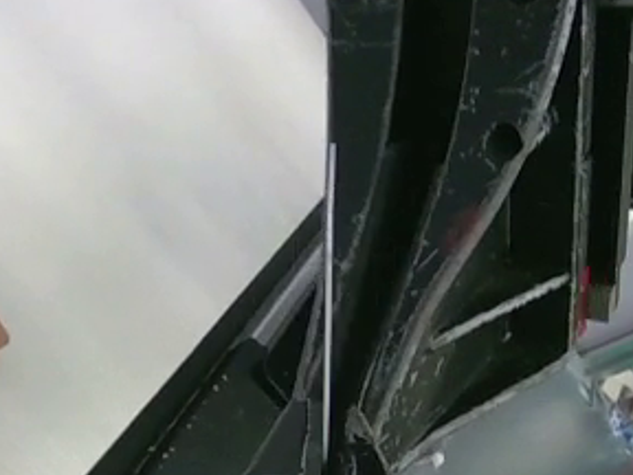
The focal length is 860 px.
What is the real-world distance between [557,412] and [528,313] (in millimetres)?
593

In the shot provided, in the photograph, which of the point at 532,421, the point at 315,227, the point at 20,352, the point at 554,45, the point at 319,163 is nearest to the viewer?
the point at 554,45

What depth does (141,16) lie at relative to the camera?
0.543 meters

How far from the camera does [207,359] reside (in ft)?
1.454

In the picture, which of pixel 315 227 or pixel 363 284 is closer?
pixel 363 284

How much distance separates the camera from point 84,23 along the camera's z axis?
19.52 inches

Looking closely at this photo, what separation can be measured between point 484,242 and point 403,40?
5.3 cm

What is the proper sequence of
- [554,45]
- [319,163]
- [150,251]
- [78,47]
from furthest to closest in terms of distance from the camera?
[319,163], [78,47], [150,251], [554,45]

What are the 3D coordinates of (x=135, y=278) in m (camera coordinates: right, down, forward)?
(-0.091, 0.021, 0.431)

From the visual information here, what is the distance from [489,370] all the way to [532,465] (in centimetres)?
51.4

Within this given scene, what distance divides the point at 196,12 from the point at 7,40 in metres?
0.180

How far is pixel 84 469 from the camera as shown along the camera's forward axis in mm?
354

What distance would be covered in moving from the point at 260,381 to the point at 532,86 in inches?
12.18

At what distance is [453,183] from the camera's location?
183 mm

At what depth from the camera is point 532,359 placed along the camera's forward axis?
0.197 meters

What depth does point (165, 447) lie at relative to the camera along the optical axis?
1.281ft

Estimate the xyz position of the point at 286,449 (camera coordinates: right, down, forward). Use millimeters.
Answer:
(-4, 30, 117)

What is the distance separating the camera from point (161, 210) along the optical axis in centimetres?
47.1

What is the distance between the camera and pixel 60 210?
414 mm

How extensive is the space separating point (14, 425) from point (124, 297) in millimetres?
96

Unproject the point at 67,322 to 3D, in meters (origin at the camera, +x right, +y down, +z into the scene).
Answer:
(-0.112, 0.039, 0.385)

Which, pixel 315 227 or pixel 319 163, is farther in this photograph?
pixel 319 163

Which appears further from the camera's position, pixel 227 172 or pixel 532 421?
pixel 532 421
